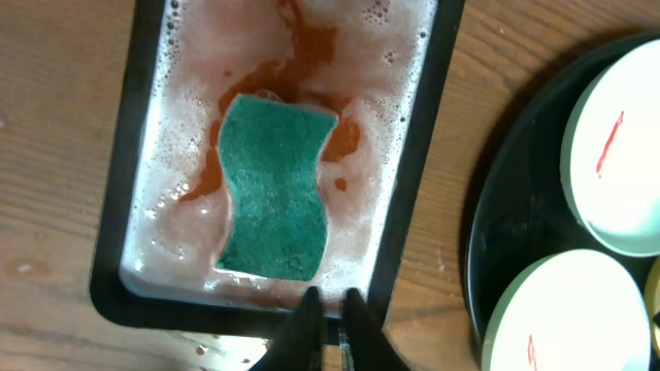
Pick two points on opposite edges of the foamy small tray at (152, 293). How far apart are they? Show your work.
Actual size ~ 19.6 cm
Opposite edges: (115, 133), (418, 183)
Size in pixels = sqrt((418 - 115)**2 + (183 - 133)**2) = 307 px
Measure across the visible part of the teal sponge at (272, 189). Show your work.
Actual size ~ 11.3 cm
Opposite edges: (264, 276), (281, 103)
Size in pixels = sqrt((281 - 264)**2 + (276 - 103)**2) = 174 px
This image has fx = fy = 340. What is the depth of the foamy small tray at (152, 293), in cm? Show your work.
Distance from the camera = focal length * actual size / size in pixels = 340 * 19.6 / 307 = 21.7 cm
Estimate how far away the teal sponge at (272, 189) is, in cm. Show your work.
Distance from the camera = focal length * actual size / size in pixels = 340 * 11.3 / 174 = 22.1 cm
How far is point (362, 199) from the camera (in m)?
0.249
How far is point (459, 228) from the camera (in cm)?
28.2
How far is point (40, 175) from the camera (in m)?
0.212
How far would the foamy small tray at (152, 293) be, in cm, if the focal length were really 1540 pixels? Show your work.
Distance from the camera = focal length * actual size / size in pixels = 1540 * 19.6 / 307 = 98.3 cm
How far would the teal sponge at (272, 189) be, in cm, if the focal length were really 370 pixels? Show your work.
Distance from the camera = focal length * actual size / size in pixels = 370 * 11.3 / 174 = 24.0 cm
